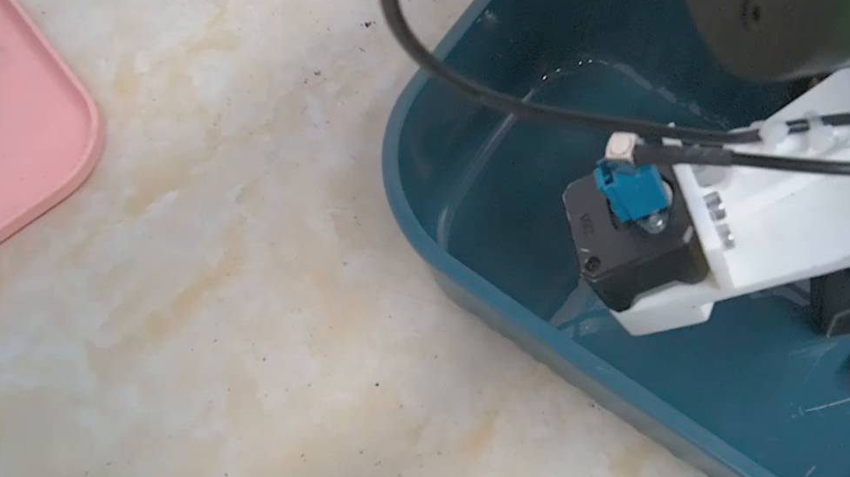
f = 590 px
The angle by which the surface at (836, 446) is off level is 1 deg.
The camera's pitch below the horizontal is 66 deg.
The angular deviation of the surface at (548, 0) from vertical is 8 deg.
